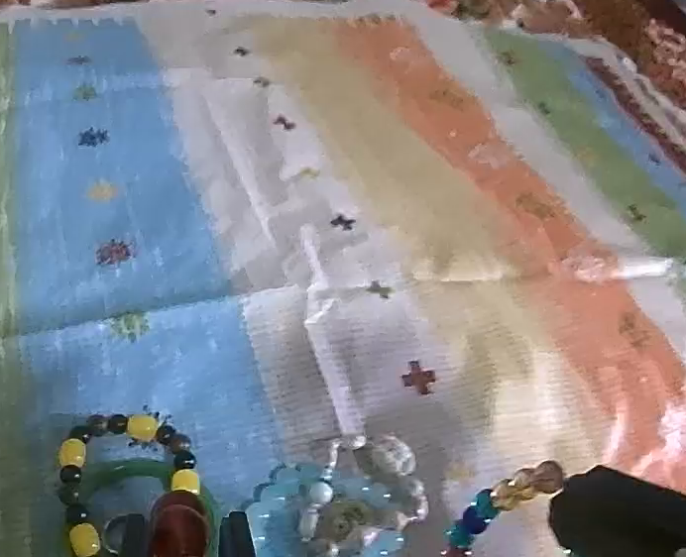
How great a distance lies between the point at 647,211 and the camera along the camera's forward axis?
544mm

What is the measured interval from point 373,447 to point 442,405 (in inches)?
1.92

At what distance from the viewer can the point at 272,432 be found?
0.275 meters

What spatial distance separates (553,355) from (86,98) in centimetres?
37.2

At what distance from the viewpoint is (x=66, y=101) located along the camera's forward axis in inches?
16.32

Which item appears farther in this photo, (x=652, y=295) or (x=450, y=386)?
(x=652, y=295)

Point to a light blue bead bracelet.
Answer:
[323,536]

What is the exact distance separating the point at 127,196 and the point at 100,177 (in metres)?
0.027

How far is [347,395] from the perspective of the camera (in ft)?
0.977

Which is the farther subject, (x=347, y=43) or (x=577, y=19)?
(x=577, y=19)

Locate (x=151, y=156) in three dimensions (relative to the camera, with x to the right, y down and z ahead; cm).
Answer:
(-12.4, -8.5, 39.0)

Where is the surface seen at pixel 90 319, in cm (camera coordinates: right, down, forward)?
(-12.8, 1.9, 29.1)

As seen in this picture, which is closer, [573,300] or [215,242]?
[215,242]

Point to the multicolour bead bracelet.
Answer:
(512, 555)

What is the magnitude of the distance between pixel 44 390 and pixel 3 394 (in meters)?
0.020

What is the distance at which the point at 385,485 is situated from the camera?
0.885 ft

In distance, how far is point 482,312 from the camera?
362 millimetres

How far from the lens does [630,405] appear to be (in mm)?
354

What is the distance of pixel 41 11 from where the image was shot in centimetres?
52.3
